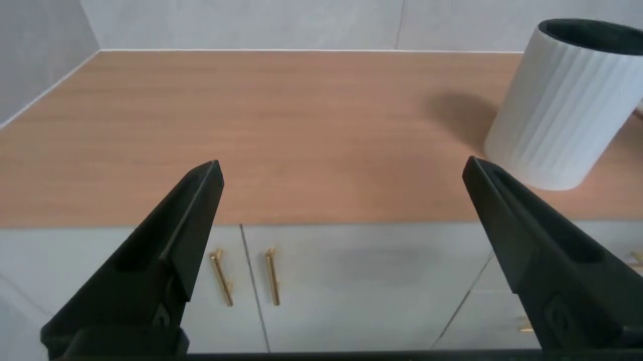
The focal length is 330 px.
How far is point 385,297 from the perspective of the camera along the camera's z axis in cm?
62.2

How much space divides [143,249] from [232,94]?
2.045ft

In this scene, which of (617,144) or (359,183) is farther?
(617,144)

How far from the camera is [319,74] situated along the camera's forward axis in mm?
758

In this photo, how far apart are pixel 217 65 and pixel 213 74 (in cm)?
5.5

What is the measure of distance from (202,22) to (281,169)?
1.833ft

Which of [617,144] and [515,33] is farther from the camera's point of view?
[515,33]

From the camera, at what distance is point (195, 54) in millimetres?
830

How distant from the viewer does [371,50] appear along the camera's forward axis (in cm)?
89.3

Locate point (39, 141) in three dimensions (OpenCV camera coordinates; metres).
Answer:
(-0.457, -0.066, 0.518)

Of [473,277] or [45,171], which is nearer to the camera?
[45,171]

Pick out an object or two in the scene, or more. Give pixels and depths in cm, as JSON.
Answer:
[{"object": "holder", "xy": [563, 100], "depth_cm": 40.7}]

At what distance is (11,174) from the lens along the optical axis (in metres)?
0.46

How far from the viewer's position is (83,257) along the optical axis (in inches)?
17.47

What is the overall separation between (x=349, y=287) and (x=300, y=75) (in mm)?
475

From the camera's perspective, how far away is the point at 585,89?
0.39 meters

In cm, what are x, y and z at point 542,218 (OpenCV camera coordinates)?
(6.3, 1.0, 9.3)

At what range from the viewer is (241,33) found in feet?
2.74
